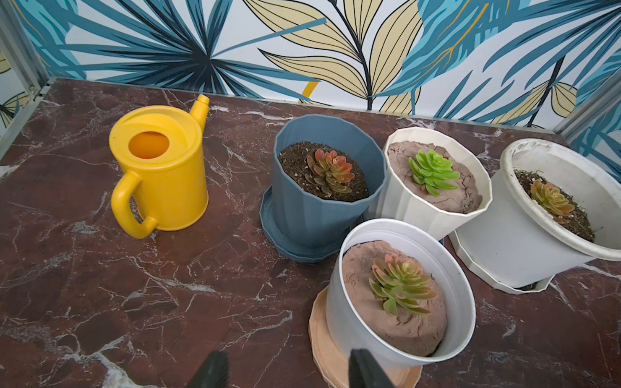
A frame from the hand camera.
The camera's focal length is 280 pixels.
farther from camera: the spot at pixel (104, 151) than the spot at pixel (68, 301)? -> Yes.
how far away is the spot at pixel (145, 192) from the camera in this shot
(in mm) No need to be exact. -> Approx. 305 millimetres.
distance from the spot at pixel (117, 21) to the spot at pixel (145, 192) in mm? No need to be exact. -> Approx. 338 millimetres.
Judging from the image, how far is the spot at pixel (104, 151) from the spot at pixel (40, 34) in mm? No need to be exact. -> Approx. 243 millimetres.
Work out how far the spot at pixel (500, 97) is from the camera's viewpoint. (in mm) No need to be exact. -> Approx. 698 millimetres.
